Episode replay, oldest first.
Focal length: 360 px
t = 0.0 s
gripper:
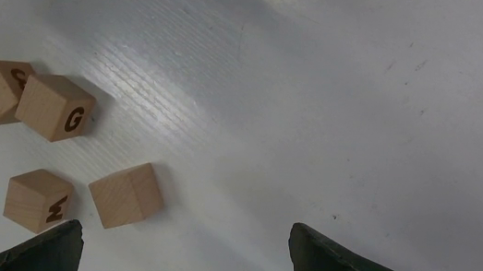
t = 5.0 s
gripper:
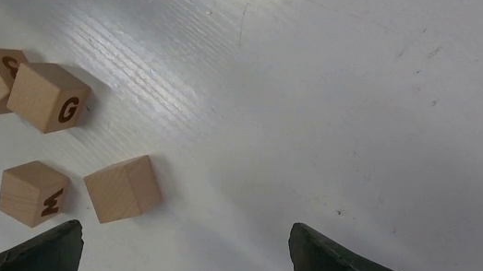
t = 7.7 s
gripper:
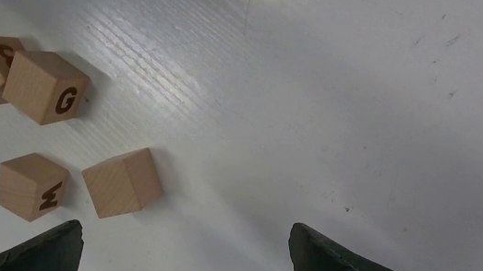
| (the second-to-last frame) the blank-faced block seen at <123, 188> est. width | 1.6 inches |
